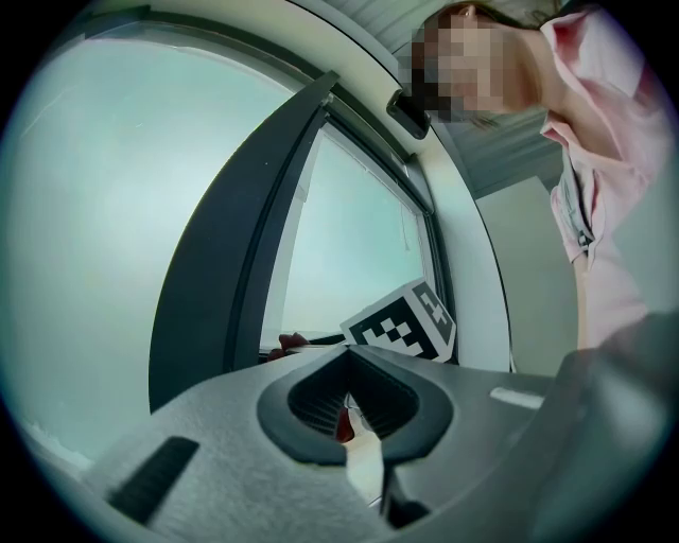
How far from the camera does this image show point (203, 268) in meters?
0.138

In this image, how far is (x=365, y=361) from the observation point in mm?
87

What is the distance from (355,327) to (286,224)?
30.1cm

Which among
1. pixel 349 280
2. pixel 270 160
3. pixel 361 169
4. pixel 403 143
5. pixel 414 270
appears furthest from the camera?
pixel 403 143

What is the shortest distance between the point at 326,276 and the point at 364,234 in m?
0.226

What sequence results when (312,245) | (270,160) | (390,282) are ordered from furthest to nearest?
(390,282), (312,245), (270,160)

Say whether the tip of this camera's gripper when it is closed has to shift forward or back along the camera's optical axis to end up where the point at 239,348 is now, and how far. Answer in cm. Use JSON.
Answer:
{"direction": "forward", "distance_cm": 5.4}

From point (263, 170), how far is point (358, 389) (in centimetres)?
29.4

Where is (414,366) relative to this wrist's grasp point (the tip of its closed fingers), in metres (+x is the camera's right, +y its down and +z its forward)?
(0.030, -0.001, -0.036)

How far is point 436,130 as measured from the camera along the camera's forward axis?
1.043 metres

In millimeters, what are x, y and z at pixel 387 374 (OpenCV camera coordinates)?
(22, 54, 71)

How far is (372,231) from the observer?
22.54 inches

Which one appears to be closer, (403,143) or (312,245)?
(312,245)

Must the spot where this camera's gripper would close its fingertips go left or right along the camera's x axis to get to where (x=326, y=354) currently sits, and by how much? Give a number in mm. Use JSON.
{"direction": "left", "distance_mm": 19}

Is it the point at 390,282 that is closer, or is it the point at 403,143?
the point at 390,282

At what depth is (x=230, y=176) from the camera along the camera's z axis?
0.174 meters

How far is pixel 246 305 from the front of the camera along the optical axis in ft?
0.604

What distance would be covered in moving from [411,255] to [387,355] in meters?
0.742

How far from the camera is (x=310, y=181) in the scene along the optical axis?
425 millimetres

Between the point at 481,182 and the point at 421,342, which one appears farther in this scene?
the point at 481,182

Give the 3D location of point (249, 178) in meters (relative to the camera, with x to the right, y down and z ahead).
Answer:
(-0.134, -0.129, 0.193)

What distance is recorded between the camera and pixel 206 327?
0.127m

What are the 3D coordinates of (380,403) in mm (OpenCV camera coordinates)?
(21, 77, 74)

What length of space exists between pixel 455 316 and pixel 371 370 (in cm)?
84.8

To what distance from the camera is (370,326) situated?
12.0 cm

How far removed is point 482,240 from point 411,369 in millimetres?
969

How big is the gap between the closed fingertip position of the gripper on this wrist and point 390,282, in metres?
0.489
